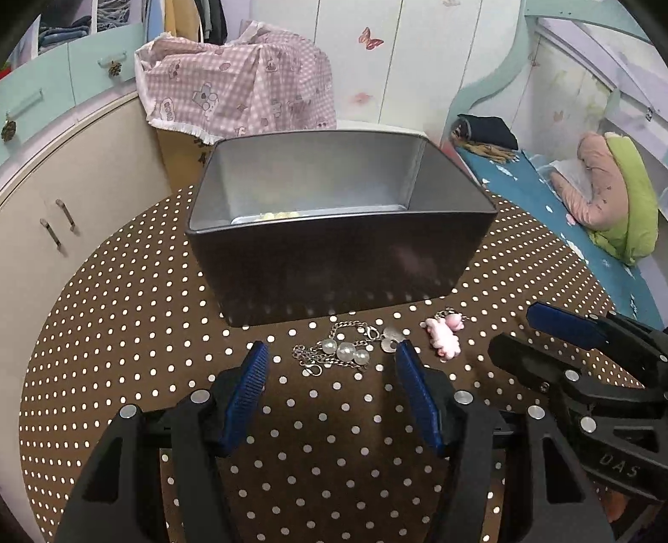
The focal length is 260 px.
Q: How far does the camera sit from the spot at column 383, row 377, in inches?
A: around 4.9in
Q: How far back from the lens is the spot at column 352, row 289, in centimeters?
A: around 13.1cm
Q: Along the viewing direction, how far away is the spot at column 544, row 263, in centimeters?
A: around 19.4cm
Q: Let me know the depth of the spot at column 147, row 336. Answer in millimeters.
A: around 124mm
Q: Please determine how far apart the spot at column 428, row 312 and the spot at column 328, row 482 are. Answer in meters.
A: around 0.110m
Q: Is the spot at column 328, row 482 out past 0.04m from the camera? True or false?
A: true
